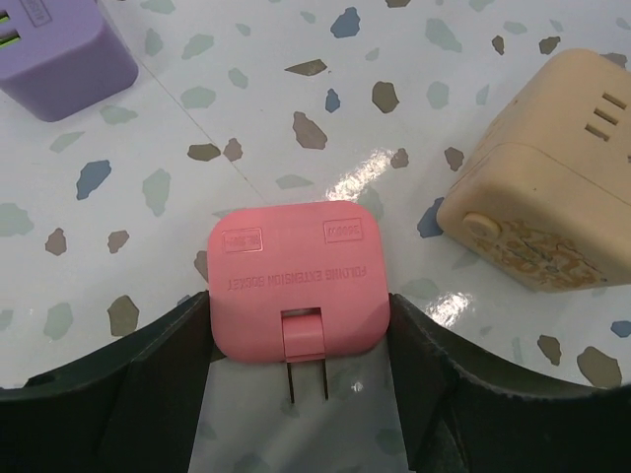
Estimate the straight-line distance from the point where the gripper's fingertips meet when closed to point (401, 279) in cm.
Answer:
4.3

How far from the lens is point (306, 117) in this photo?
171mm

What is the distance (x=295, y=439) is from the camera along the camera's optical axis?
0.143m

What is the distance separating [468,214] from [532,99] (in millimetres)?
41

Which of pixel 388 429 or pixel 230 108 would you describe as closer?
pixel 388 429

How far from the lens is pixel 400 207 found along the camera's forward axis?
0.538 feet

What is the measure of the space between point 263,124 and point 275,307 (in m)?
0.083

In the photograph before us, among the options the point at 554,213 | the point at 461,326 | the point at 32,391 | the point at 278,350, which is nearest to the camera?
the point at 32,391

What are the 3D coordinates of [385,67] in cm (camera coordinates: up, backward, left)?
(8.0, -17.8, -3.0)

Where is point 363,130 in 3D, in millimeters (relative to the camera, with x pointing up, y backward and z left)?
(49, -171, -18)

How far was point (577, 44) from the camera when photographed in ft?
0.607

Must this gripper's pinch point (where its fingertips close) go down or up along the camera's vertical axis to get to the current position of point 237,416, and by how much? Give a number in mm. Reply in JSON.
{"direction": "down", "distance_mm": 42}

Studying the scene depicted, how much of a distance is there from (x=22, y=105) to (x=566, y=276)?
0.218 metres

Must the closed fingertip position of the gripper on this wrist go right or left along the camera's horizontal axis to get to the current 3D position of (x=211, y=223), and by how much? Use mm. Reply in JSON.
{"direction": "left", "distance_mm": 38}

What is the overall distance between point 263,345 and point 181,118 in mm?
105

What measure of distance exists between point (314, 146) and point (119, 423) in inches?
4.97

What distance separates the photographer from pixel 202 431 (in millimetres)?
142

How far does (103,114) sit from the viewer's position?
16.8 cm

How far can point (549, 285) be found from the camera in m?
0.142

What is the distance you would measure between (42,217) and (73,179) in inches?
0.76

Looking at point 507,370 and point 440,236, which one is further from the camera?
point 440,236

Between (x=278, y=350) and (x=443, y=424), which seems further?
(x=278, y=350)

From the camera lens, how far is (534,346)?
15.4 cm

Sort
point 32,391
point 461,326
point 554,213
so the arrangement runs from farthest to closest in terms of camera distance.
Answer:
point 461,326 > point 554,213 > point 32,391

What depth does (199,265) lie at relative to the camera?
15.6cm

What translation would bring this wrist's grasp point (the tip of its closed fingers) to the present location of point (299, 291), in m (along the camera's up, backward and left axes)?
(0.006, 0.011, 0.000)

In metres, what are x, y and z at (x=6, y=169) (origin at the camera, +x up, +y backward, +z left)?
(0.029, -0.161, 0.133)
